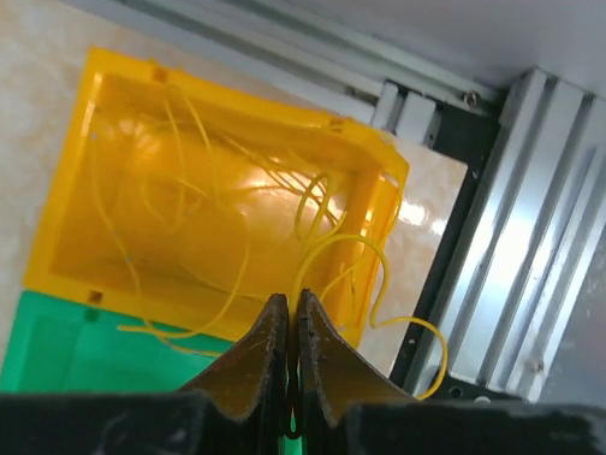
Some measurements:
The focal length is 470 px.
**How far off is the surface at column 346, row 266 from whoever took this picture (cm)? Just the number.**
27.5

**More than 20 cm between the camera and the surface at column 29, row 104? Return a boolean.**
True

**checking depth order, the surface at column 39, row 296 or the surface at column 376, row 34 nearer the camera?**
surface at column 39, row 296

